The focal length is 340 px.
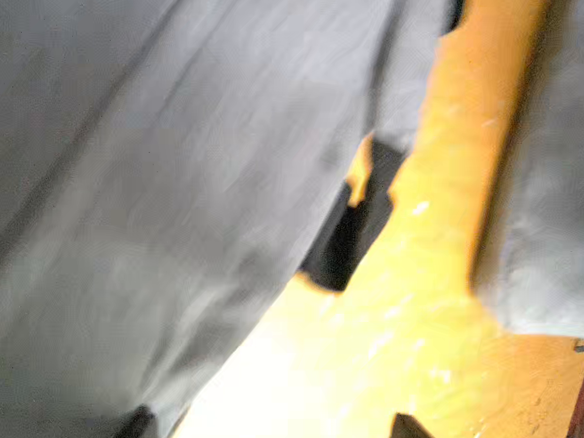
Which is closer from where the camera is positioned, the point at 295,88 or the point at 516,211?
the point at 295,88

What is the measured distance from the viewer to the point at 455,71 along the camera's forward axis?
8.36 inches

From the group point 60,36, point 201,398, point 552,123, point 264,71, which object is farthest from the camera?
point 552,123

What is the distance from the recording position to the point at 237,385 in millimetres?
149

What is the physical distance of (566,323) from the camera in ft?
0.87

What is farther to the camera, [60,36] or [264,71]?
[264,71]

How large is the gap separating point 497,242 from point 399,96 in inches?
6.12

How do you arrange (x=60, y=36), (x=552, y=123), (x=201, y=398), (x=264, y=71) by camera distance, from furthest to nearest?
(x=552, y=123)
(x=201, y=398)
(x=264, y=71)
(x=60, y=36)

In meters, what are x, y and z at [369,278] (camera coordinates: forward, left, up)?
(0.196, -0.043, -0.032)

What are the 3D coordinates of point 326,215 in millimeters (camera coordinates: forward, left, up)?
(150, -14, 1)

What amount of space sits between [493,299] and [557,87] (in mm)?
143

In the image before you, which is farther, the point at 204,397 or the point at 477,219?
the point at 477,219

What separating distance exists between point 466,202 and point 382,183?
0.347 ft

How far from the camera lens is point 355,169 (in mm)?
162

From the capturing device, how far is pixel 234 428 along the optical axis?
15.2 centimetres

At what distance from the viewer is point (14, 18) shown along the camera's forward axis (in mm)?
78

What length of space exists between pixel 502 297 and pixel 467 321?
42 mm

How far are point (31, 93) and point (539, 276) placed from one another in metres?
0.30

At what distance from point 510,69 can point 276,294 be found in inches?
8.82

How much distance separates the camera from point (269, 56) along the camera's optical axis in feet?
0.35

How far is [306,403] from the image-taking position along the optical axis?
0.18 metres

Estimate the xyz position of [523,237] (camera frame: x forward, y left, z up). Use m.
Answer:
(0.254, -0.159, -0.013)

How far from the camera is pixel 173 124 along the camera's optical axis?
9.7 cm
